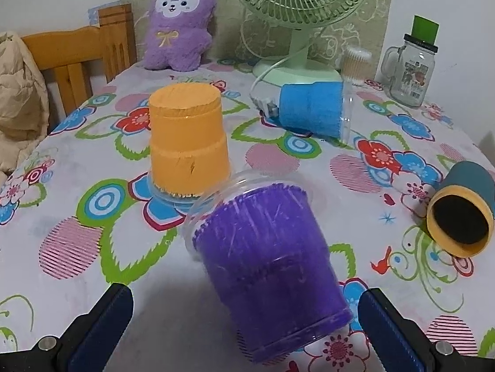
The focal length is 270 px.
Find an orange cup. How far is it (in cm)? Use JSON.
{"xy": [188, 145], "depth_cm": 18.3}
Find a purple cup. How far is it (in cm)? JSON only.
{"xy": [269, 271], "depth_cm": 10.9}
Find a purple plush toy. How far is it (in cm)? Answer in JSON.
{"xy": [181, 23], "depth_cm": 40.4}
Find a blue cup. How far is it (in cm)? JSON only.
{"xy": [311, 109], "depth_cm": 27.1}
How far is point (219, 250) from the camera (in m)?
0.120
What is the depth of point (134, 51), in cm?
51.3
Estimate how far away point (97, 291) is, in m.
0.154
